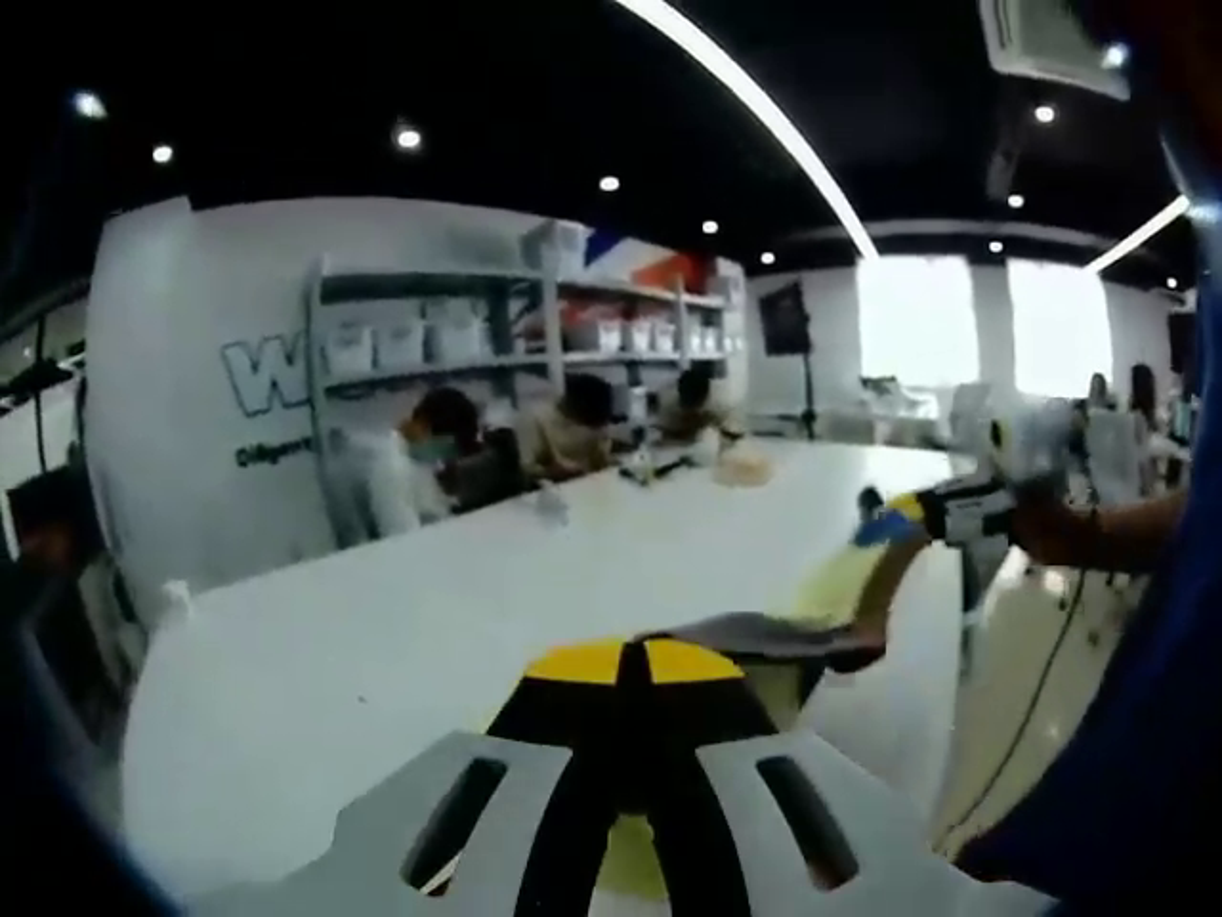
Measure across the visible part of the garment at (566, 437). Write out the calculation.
Actual size ≈ 47.0 cm
Endpoints: (517, 442), (608, 434)
Apparent size = sqrt((608 - 517)^2 + (442 - 434)^2) = 91 px
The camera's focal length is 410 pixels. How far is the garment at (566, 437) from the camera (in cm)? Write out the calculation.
Depth = focal length * actual size / apparent size = 410 * 47.0 / 91 = 211.8 cm
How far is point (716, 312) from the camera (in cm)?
456.6
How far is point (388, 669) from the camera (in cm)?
45.8
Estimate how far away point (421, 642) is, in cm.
53.3
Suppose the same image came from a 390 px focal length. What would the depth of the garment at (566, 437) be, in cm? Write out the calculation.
Depth = focal length * actual size / apparent size = 390 * 47.0 / 91 = 201.4 cm
